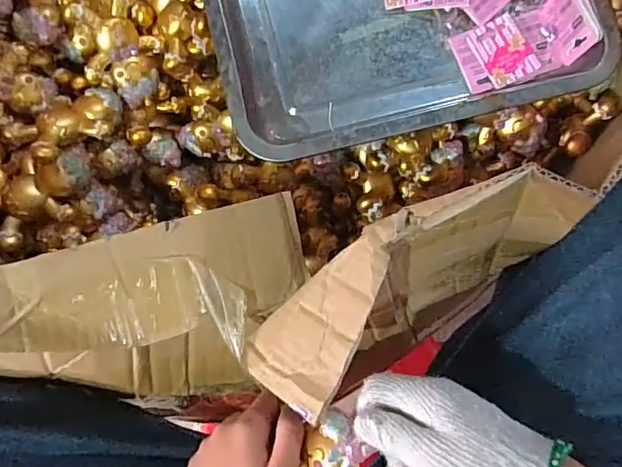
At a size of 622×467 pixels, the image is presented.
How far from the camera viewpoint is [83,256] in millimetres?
338

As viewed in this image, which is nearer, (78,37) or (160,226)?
(160,226)

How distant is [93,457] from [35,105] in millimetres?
330

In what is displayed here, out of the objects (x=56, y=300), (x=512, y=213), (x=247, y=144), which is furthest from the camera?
(x=247, y=144)

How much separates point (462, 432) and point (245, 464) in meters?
0.14

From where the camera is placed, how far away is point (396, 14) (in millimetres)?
470

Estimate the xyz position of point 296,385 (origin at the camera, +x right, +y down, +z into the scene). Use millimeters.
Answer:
(-10, 100, 348)

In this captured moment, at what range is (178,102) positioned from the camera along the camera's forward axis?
536mm

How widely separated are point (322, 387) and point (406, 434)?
0.203ft

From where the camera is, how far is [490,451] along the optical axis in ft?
1.04

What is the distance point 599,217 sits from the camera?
1.321ft

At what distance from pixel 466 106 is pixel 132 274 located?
0.973ft

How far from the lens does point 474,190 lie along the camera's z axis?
1.012ft

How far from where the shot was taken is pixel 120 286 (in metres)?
0.35

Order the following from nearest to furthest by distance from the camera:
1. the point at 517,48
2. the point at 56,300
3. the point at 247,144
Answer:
the point at 56,300, the point at 247,144, the point at 517,48

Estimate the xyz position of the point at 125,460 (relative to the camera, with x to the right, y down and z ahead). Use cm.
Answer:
(-13.5, 16.3, 38.1)

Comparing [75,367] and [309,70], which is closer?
[75,367]

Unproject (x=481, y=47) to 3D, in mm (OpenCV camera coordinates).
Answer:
(158, -174, 458)

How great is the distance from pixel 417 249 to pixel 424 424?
0.12 m

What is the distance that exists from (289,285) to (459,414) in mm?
149

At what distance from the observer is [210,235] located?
1.222ft

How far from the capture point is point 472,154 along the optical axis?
1.720 feet

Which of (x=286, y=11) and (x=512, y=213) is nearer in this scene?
(x=512, y=213)
